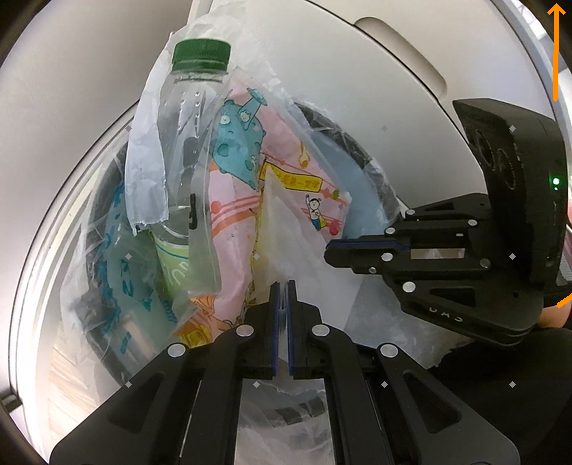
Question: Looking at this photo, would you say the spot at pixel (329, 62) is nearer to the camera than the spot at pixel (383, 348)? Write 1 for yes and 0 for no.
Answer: 0

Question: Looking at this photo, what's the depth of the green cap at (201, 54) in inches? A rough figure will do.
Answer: 3 inches.

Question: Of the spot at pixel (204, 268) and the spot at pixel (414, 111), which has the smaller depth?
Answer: The spot at pixel (204, 268).

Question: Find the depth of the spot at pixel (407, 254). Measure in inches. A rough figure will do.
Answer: 4 inches.

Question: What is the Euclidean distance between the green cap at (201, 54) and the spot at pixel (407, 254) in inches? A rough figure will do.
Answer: 6 inches.

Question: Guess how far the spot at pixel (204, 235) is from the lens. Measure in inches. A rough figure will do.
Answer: 4 inches.

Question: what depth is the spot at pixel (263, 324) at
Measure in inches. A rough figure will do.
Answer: 3 inches.

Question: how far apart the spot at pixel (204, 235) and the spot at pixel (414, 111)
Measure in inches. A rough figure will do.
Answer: 7 inches.

